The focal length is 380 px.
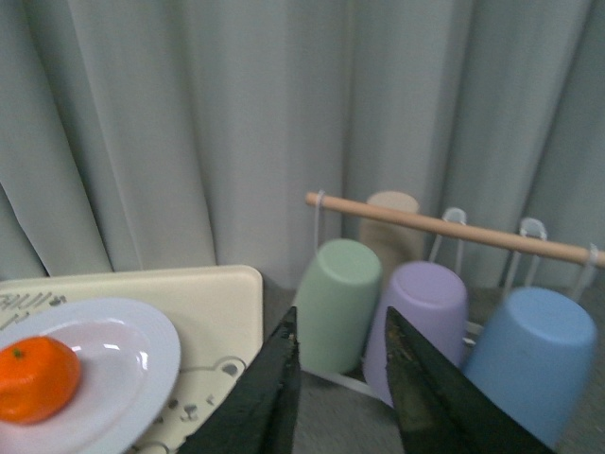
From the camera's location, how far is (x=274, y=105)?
392 millimetres

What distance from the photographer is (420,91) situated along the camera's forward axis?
0.393m

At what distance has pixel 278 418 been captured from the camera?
6.6cm

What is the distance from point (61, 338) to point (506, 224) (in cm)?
54.8

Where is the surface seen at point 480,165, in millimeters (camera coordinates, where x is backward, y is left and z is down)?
(-466, -221, -83)

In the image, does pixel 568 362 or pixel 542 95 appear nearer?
pixel 568 362

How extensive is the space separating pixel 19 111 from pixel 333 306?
37.7cm

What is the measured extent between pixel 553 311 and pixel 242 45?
0.347m

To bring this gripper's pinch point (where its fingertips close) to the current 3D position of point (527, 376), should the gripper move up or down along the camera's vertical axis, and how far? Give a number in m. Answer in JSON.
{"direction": "down", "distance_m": 0.071}

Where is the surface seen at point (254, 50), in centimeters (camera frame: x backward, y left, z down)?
(-36.7, 4.7, -17.7)

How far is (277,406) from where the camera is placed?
6.7cm

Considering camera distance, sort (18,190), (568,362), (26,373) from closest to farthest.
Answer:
(568,362) → (26,373) → (18,190)

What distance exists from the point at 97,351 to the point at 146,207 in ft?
0.575

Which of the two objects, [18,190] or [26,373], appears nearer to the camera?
[26,373]

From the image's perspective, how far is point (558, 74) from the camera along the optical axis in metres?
0.376

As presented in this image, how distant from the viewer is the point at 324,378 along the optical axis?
1.293 feet

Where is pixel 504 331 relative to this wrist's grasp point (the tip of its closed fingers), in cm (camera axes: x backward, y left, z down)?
(-15.0, -12.7, 4.4)

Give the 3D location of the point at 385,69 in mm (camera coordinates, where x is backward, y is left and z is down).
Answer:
(-402, -88, -174)

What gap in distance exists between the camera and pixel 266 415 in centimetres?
6.4

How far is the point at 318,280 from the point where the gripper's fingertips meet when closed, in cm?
19.8

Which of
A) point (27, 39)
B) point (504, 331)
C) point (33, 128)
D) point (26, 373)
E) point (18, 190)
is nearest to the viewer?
point (504, 331)

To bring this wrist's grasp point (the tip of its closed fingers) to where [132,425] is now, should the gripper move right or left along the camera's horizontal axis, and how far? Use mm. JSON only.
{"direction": "left", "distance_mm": 158}

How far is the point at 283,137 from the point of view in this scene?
0.409 metres

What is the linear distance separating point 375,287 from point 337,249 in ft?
0.147

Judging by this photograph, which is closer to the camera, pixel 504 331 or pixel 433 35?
pixel 504 331

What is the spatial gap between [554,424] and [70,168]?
52.5 cm

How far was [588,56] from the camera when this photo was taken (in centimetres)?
41.3
